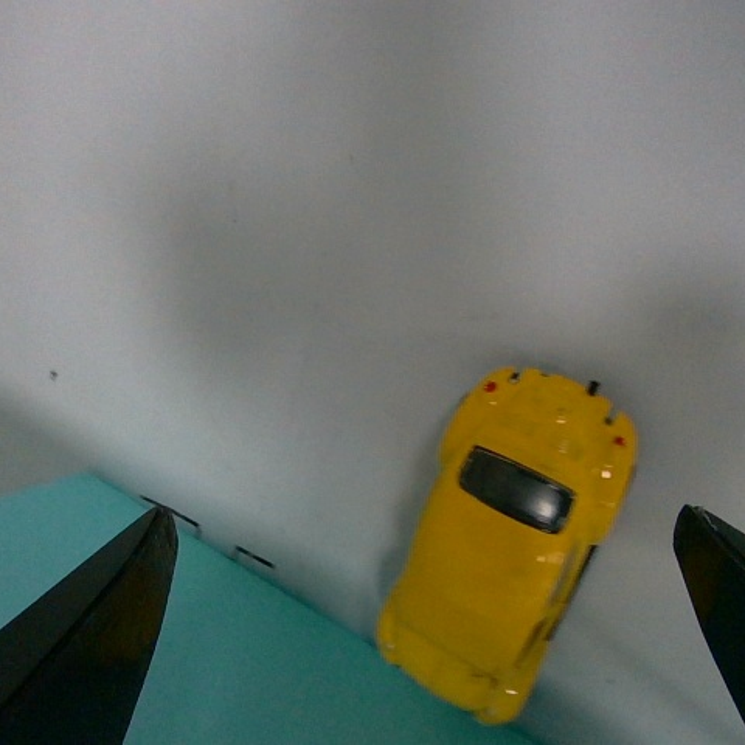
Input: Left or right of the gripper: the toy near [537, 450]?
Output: right
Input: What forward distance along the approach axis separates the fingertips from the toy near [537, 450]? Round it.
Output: ~0.04 metres
